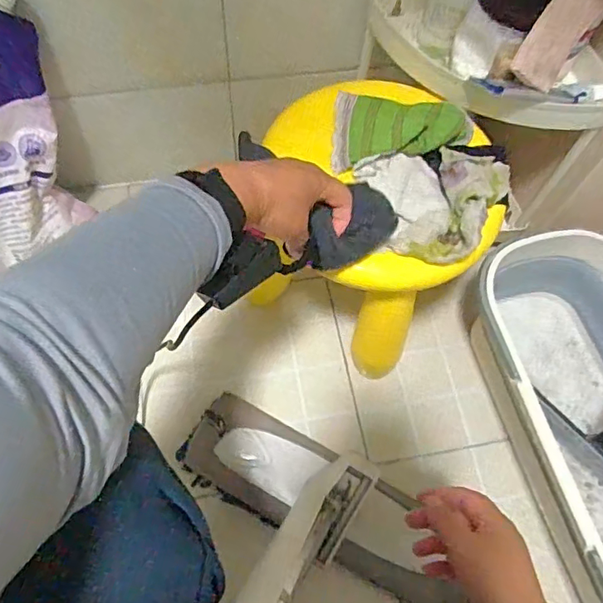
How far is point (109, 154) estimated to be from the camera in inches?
31.39

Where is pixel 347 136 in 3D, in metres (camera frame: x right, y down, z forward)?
(0.052, -0.188, 0.604)

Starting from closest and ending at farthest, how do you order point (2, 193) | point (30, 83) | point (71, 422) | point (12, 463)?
point (12, 463), point (71, 422), point (30, 83), point (2, 193)

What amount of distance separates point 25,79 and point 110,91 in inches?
4.85

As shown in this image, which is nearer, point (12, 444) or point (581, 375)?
point (12, 444)

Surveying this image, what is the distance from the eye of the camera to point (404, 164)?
596 millimetres

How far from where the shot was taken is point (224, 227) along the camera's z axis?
37.4 cm

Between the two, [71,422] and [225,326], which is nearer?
[71,422]

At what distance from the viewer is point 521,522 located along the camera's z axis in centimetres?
73.4

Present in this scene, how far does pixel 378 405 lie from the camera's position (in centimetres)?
78.0

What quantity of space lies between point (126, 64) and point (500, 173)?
51.2cm

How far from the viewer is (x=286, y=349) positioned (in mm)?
794

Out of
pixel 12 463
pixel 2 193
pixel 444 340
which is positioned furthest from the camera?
pixel 444 340

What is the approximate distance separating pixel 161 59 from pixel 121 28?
6.0cm

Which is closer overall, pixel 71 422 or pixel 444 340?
pixel 71 422

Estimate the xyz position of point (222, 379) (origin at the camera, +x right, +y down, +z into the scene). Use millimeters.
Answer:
(-115, 114, 770)

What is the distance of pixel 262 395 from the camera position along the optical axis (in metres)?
0.766

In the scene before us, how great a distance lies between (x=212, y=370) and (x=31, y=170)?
0.369 meters

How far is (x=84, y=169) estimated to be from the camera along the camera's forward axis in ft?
2.633

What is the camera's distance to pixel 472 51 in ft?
2.017

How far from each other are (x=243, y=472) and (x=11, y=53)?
581mm

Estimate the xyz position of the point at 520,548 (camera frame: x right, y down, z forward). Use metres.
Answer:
(0.172, 0.195, 0.418)

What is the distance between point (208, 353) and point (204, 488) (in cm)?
19.0
